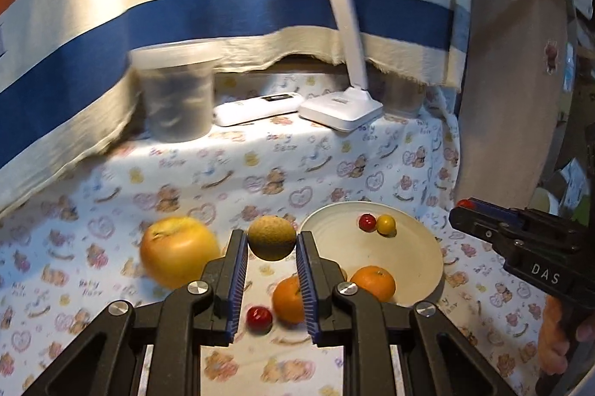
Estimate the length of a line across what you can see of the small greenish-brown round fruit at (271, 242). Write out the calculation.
Physical size ≈ 2.2 cm
Edges: (271, 216), (271, 261)
Size in the image = 261 − 216 = 45 px
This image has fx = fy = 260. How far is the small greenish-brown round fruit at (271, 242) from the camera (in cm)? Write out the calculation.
Distance from the camera = focal length × physical size ÷ size in the image = 260 × 2.2 ÷ 45 = 12.7 cm
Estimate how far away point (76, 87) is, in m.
0.180
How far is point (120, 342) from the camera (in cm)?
5.3
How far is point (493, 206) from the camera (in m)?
0.160
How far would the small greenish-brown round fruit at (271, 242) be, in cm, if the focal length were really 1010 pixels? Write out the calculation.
Distance from the camera = focal length × physical size ÷ size in the image = 1010 × 2.2 ÷ 45 = 49.4 cm
